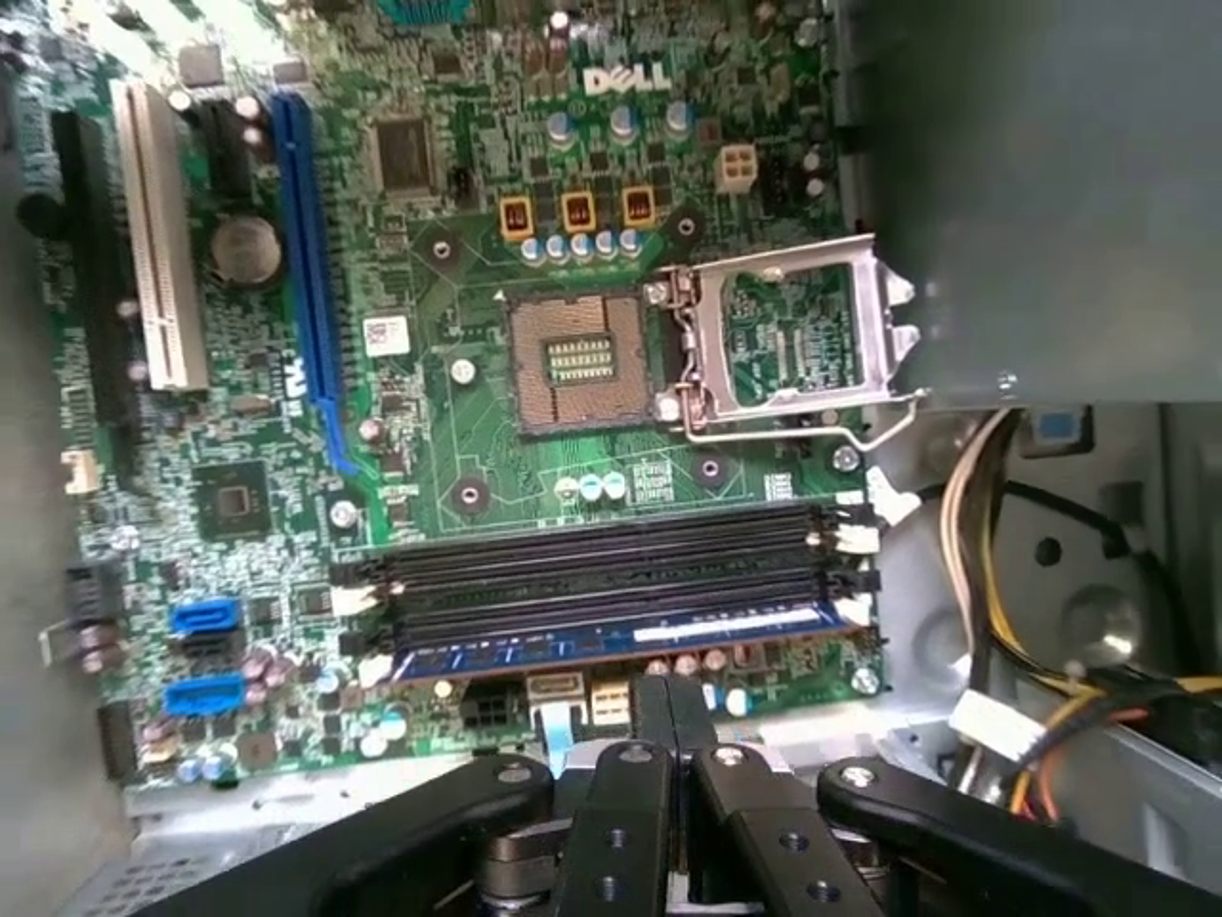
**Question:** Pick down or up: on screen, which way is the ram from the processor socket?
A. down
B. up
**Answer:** A. down

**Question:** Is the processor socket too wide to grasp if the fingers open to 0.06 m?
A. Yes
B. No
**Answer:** B. No

